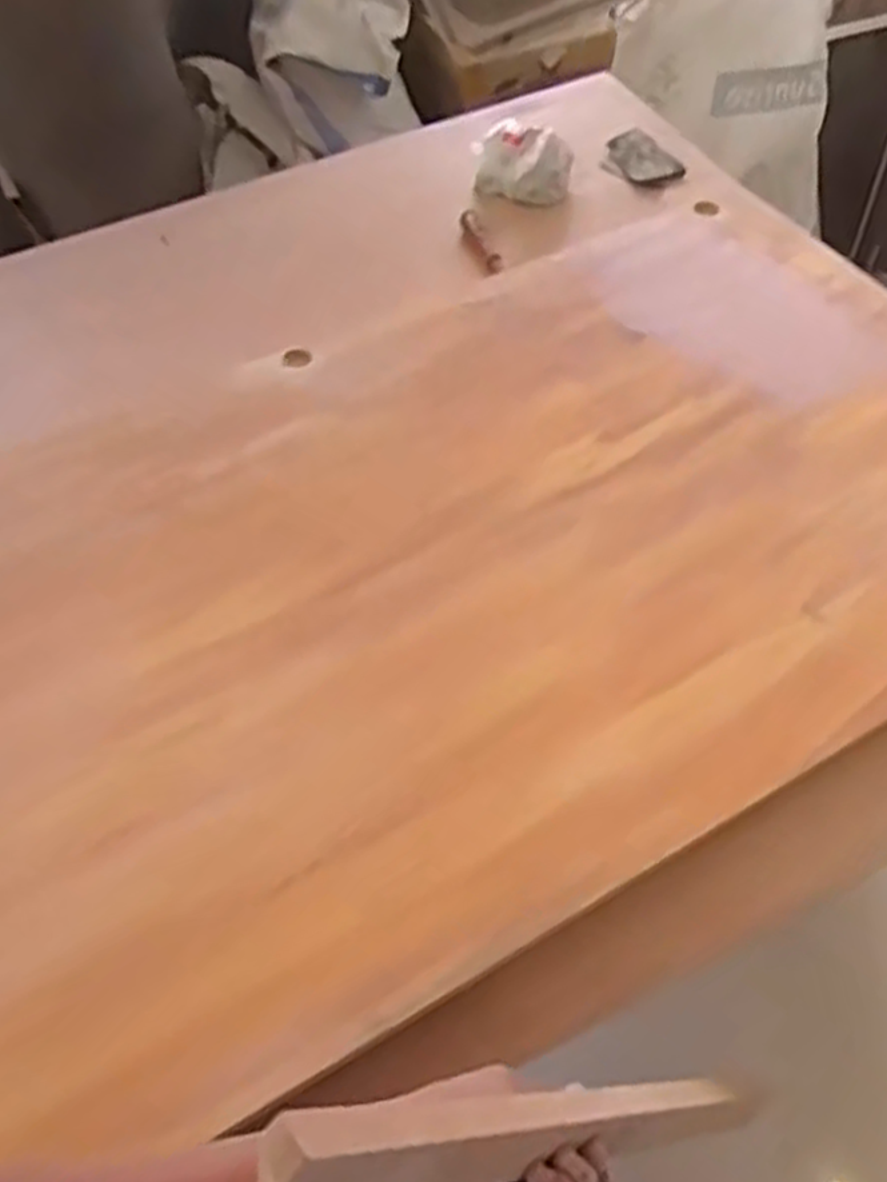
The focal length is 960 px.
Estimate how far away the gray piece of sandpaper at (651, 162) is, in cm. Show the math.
Edges: (614, 136), (669, 184)
Real span ≈ 10.4 cm
Span in the image = √((669 - 614)² + (184 - 136)²) = 73 px
Depth = focal length × real span / span in the image = 960 × 10.4 / 73 = 136.8 cm
